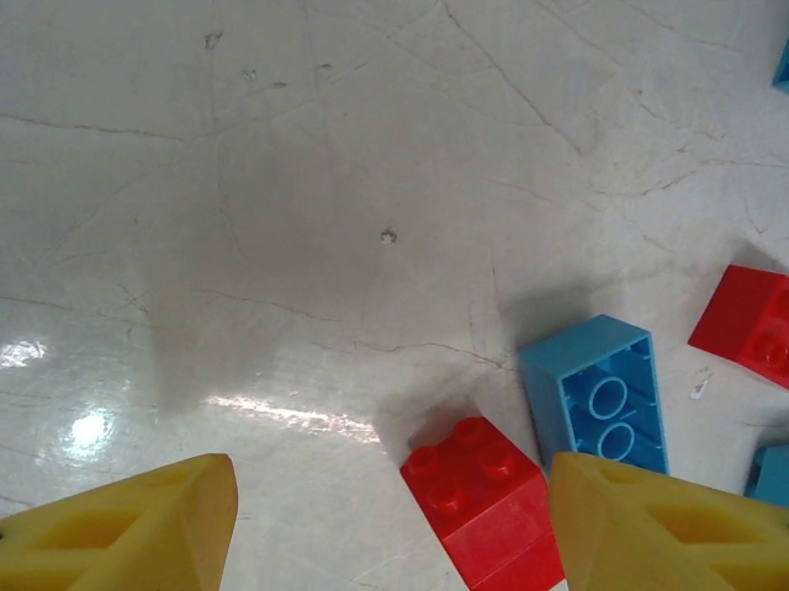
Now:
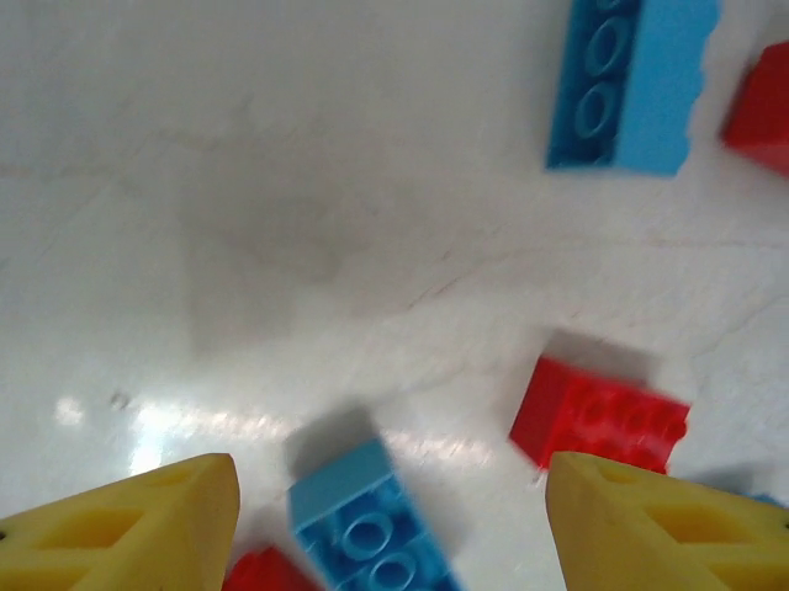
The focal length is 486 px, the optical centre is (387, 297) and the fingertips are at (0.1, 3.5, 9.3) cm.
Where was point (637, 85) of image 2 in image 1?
out of view
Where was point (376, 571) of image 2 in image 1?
[604, 438]
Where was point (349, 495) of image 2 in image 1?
[607, 351]
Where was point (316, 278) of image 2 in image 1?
[578, 146]
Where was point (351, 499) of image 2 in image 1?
[610, 354]
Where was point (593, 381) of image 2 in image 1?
out of view
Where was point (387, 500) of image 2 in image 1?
[628, 365]
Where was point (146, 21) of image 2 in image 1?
out of view
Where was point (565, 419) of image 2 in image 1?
[769, 320]
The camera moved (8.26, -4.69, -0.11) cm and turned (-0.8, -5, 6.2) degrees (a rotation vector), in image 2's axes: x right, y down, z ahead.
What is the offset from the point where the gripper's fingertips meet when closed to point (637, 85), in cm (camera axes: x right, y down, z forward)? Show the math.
In image 1: out of view, so can't triangulate
Estimated depth ≈ 11.2 cm
Right of the camera = (x - centre x) * depth / focal length = (637 - 387) * 11.2 / 486 = 5.8 cm
Down from the camera = (y - centre y) * depth / focal length = (85 - 297) * 11.2 / 486 = -4.9 cm
From the fingertips = (right, down, depth) - fingertips = (5.8, -4.9, 11.2) - (0.1, 3.5, 9.3) = (5.7, -8.4, 1.9) cm
Would the fingertips close on that exact spot? no
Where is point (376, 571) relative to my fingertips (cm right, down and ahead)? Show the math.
In image 1: (604, 438)
Lens distortion: small
Corrected for the turn = (604, 438) rotated by (0.8, 5, -6.2) degrees = (671, 409)
Disparity in x = 671 - 376 = 295 px
Pixels from centre = 671 - 387 = 284 px
Depth = (focal length * move right - pixels from centre * move ahead) / disparity = (486 * 8.26 - 284 * (-0.11)) / 295 = (4014.36 - (-31.24)) / 295 = 4045.6 / 295 = 13.7 cm
Right of the camera = (x - centre x) * depth / focal length = (376 - 387) * 13.7 / 486 = -0.3 cm
Down from the camera = (y - centre y) * depth / focal length = (571 - 297) * 13.7 / 486 = 7.7 cm
From the fingertips = (right, down, depth) - fingertips = (-0.3, 7.7, 13.7) - (0.1, 3.5, 9.3) = (-0.4, 4.2, 4.4) cm
Would the fingertips close on that exact spot? no
